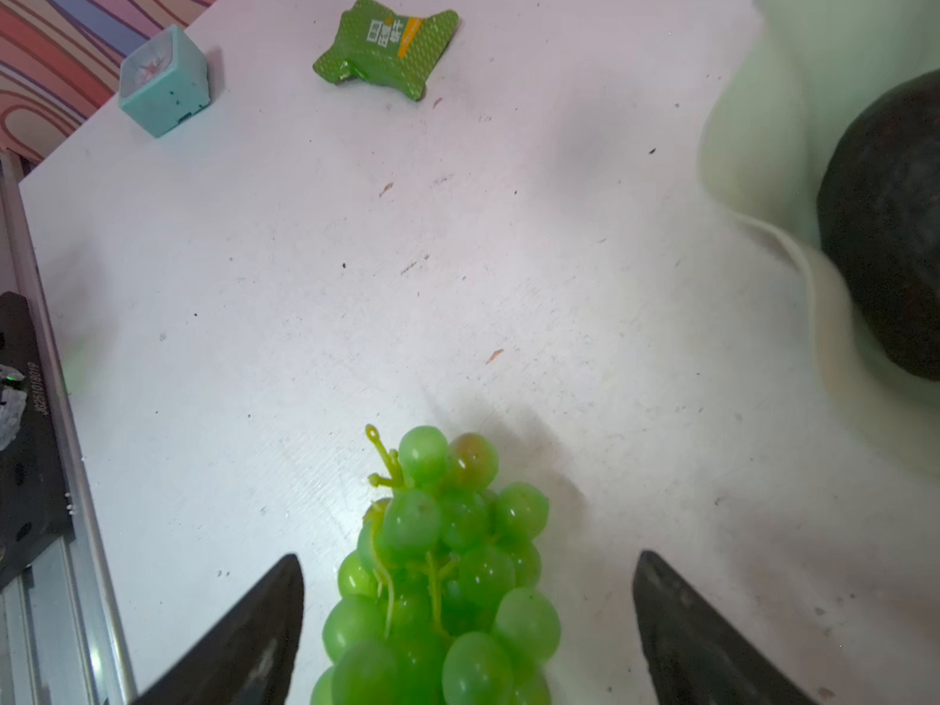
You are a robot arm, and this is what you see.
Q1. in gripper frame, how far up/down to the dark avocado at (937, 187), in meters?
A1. 0.075 up

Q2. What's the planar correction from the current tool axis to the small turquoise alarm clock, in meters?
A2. 0.228 left; 0.112 up

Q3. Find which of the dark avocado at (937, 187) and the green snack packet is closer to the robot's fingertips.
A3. dark avocado

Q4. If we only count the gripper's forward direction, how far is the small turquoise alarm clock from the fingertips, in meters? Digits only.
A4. 0.297

